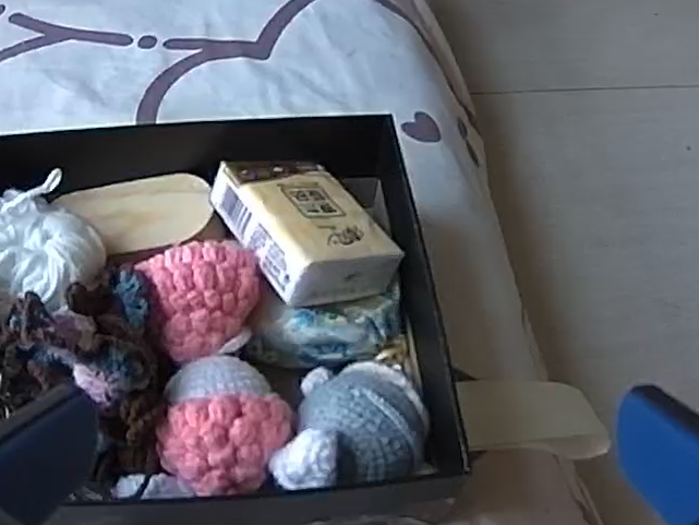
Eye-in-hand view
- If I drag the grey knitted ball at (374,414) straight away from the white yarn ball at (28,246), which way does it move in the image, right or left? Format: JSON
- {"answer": "right"}
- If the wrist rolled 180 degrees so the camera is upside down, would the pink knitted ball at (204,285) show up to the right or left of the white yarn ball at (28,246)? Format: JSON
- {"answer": "left"}
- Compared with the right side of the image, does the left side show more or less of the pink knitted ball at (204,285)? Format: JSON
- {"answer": "more"}
